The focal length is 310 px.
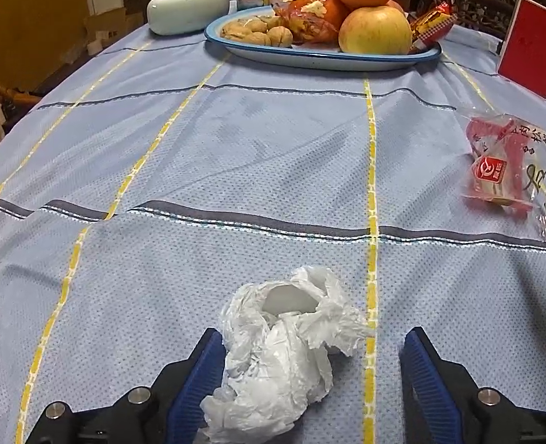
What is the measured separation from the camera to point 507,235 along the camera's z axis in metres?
0.150

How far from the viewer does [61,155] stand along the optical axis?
21.8 cm

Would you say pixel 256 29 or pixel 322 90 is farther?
pixel 256 29

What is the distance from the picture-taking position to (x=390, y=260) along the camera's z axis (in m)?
0.143

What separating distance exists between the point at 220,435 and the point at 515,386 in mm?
129

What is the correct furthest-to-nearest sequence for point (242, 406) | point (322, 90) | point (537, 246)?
point (322, 90), point (537, 246), point (242, 406)

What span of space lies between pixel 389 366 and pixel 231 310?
2.67 inches

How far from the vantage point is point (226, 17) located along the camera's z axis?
40.5cm

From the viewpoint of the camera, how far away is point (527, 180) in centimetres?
14.5

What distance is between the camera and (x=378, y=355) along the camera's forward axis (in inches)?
4.47

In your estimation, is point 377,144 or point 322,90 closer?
point 377,144

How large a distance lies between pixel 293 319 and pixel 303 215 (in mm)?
65

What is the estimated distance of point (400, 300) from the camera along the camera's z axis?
12.9cm

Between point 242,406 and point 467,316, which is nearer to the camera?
point 242,406

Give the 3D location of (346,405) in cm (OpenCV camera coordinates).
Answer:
(2.6, 6.9, 10.1)

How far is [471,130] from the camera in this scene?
0.559 ft

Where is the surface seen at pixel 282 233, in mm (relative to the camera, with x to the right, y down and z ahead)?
(5, 6, 156)

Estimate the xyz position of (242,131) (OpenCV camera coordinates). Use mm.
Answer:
(-23, -65, 217)

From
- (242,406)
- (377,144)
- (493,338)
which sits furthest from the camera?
(377,144)

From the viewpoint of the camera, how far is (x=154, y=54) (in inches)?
14.32

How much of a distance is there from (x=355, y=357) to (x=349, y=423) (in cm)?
2.8

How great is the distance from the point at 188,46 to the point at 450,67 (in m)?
0.350
